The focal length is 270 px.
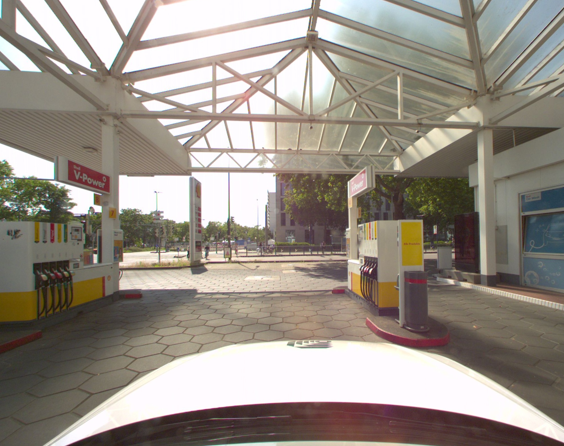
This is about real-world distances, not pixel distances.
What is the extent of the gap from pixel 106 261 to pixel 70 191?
223 ft

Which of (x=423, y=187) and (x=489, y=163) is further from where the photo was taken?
(x=423, y=187)

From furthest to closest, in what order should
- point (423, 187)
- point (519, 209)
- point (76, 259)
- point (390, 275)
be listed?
point (423, 187)
point (519, 209)
point (76, 259)
point (390, 275)

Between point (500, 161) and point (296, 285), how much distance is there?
7.81 m

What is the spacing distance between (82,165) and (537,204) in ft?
38.6

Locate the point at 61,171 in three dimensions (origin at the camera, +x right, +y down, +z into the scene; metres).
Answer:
(-4.52, -1.03, 6.11)

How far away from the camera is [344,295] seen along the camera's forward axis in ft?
24.4

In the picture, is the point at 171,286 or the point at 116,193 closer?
the point at 116,193

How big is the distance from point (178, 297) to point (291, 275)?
5.95m

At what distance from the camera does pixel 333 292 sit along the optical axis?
310 inches

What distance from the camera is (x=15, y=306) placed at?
16.5 feet

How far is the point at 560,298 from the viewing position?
5647 millimetres

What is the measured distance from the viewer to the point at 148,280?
1200 centimetres

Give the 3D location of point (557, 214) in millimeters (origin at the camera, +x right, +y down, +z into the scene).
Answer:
(7426, -246, 6662)

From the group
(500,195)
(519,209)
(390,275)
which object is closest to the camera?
(390,275)

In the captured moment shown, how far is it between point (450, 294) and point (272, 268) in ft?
37.1

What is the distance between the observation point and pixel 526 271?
734cm

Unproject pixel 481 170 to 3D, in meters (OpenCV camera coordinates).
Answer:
(6.25, -1.63, 8.03)

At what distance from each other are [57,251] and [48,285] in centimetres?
66

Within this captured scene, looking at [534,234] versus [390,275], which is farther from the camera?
[534,234]

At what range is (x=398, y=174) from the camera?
13.5m

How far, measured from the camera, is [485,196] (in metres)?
7.88

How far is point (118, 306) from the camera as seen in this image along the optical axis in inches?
273
